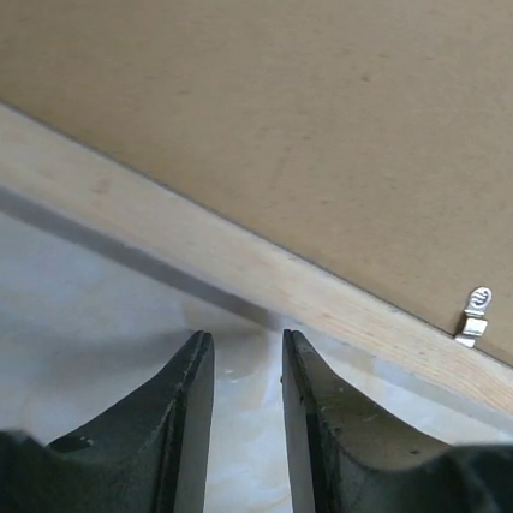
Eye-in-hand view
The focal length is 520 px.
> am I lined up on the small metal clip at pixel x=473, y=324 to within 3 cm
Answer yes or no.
no
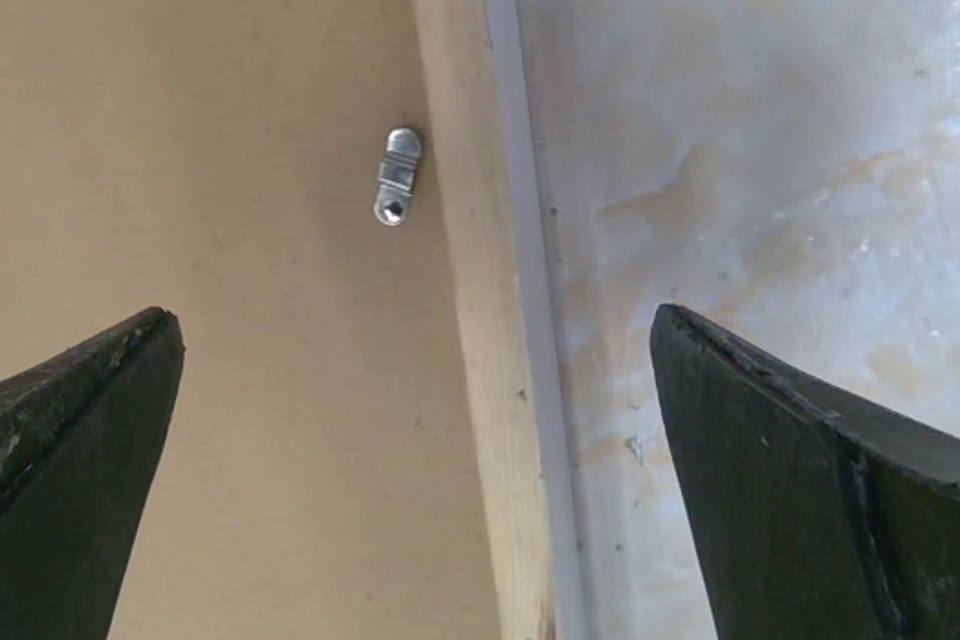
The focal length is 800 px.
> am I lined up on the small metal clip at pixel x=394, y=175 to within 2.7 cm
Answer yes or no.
yes
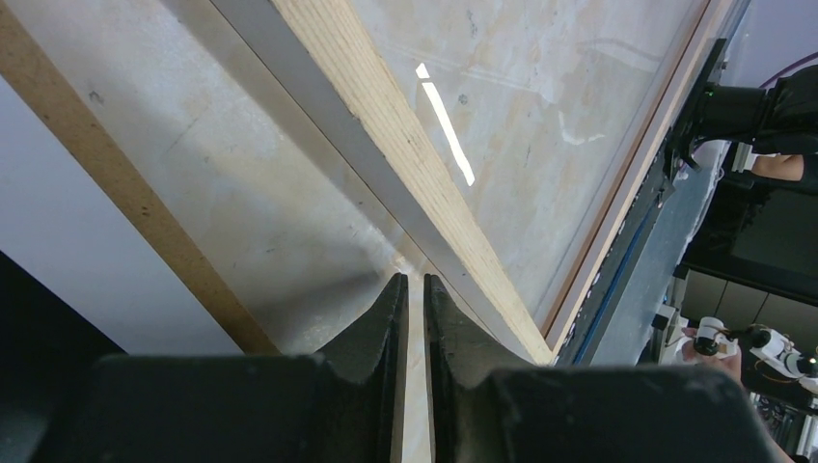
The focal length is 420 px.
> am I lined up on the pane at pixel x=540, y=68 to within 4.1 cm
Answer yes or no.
no
